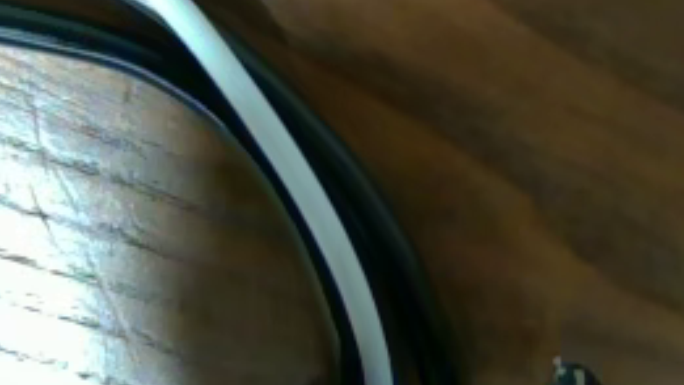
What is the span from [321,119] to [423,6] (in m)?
0.016

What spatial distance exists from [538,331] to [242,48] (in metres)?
0.046

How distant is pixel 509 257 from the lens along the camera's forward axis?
0.312ft

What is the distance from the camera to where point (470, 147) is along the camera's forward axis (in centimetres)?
9.1

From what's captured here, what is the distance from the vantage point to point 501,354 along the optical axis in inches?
3.86

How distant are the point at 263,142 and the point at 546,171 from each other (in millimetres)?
31

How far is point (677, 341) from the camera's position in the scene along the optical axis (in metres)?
0.100

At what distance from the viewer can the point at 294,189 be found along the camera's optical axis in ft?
0.285

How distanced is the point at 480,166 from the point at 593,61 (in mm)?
17

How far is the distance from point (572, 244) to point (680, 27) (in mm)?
27

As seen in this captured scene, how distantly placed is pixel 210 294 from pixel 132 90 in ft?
0.077

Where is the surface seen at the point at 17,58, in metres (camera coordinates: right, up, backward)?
(-0.031, 0.013, -0.086)

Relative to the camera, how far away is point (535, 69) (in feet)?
0.292

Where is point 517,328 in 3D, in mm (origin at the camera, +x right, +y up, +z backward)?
(20, -16, -97)

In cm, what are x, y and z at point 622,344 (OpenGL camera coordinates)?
(3.3, -1.8, -9.9)

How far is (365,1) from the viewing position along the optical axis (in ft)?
0.283

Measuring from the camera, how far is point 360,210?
0.297 feet

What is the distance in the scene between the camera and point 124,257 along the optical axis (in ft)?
0.303
